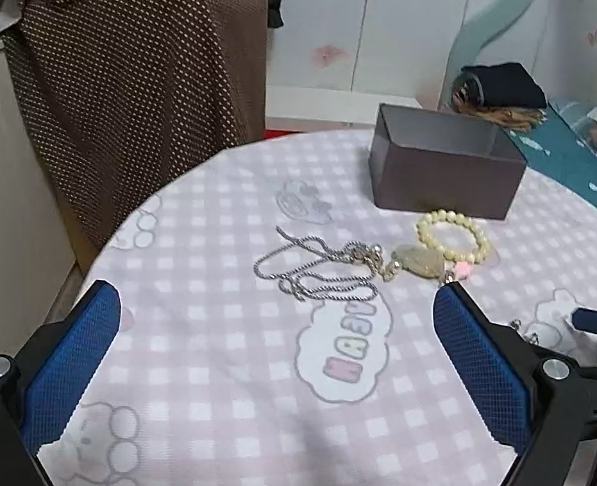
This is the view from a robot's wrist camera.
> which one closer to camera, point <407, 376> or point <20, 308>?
Point <407, 376>.
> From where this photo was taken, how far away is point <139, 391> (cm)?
About 20.9 centimetres.
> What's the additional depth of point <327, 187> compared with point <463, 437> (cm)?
About 18.1 centimetres.
